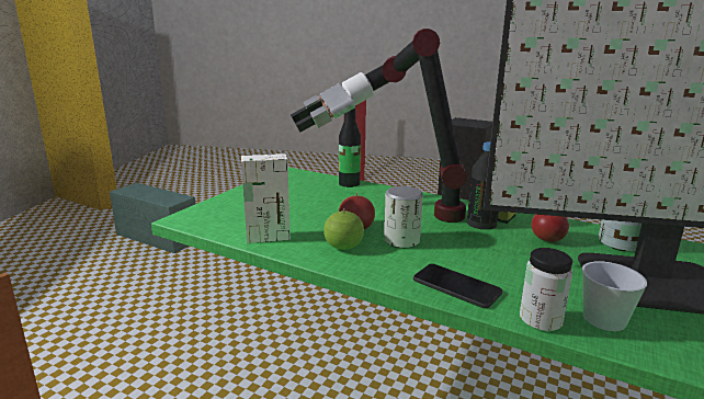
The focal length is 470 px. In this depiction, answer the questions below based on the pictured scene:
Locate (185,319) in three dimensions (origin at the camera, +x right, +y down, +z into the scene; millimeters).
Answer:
(-731, 526, 2069)

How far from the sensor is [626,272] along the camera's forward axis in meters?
0.724

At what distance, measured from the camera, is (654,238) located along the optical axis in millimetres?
806

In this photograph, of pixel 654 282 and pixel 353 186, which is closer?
pixel 654 282

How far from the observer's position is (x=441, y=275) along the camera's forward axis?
2.720ft

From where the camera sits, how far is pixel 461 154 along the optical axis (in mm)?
2383

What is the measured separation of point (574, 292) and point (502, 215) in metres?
0.292

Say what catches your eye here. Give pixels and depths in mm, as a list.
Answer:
- can (402, 216): 913 mm
- jar (546, 288): 669 mm
- cup (608, 300): 679 mm
- box (265, 197): 928 mm

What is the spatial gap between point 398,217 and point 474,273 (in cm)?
17.5

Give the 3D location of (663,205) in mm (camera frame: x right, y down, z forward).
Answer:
(514, 10, 774)

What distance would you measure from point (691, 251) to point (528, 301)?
1.620 feet

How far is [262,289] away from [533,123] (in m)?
1.793

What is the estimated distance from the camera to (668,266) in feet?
2.685

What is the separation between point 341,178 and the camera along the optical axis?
128.1 centimetres

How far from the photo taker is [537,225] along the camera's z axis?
3.152 feet

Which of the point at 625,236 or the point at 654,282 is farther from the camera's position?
the point at 625,236

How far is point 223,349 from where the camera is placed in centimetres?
189.0
